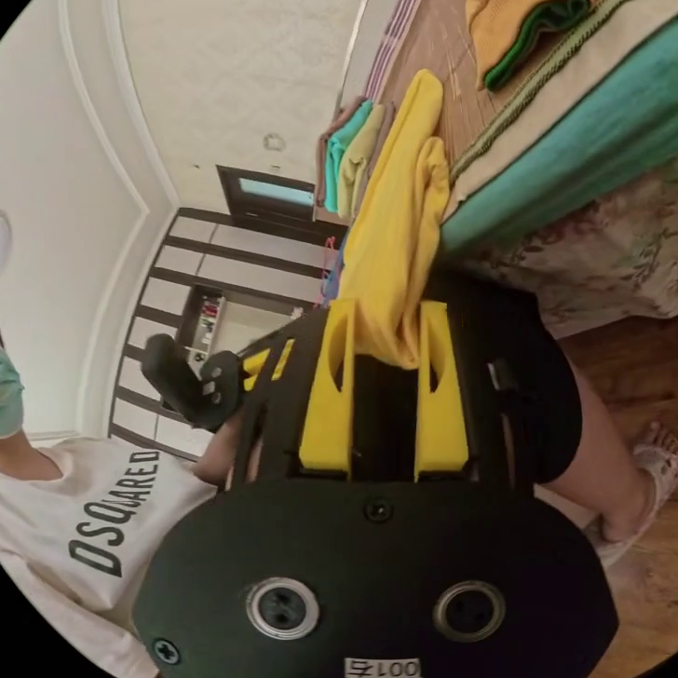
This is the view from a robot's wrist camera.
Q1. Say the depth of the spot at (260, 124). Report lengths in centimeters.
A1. Roughly 190 centimeters from the viewpoint.

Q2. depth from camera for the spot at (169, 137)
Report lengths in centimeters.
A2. The depth is 206 centimeters.

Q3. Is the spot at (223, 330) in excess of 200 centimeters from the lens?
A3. Yep.

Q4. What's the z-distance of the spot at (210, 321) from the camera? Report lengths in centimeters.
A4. Looks like 326 centimeters.

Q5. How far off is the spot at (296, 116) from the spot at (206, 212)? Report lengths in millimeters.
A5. Looks like 2214 millimeters.

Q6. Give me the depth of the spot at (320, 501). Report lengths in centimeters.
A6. 5 centimeters or so.

